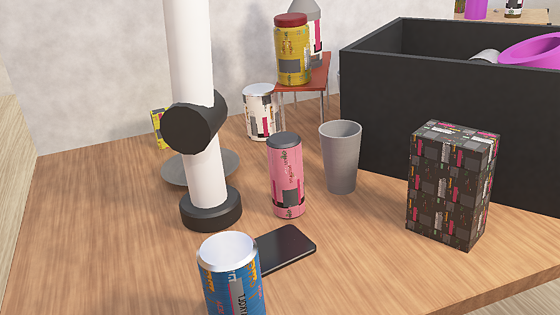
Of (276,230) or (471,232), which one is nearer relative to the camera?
(471,232)

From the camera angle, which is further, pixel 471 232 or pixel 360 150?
pixel 360 150

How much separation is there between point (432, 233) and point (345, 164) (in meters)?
0.173

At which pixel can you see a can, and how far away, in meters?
(286,174), 0.689 meters

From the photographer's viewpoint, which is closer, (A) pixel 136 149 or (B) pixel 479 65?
(B) pixel 479 65

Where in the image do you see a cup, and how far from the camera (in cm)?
(340, 154), 73.7 cm

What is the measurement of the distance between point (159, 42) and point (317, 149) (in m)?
0.449

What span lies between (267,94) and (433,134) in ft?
1.348

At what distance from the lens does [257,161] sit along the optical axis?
0.911m

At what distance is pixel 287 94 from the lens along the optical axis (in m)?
1.228

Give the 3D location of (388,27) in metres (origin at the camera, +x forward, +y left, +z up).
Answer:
(0.887, -0.209, 0.250)

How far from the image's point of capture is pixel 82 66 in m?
1.024

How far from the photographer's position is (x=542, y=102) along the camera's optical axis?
24.59 inches

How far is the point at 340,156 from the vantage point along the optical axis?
0.739 metres

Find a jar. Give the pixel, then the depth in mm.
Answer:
(292, 49), 836 mm

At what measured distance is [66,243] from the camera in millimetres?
723

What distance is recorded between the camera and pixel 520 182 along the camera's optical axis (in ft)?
2.266

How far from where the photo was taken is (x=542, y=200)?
68.3 centimetres

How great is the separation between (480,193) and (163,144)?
64.7 cm

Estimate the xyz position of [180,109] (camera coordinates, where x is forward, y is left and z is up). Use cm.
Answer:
(62.5, 13.6, 6.5)
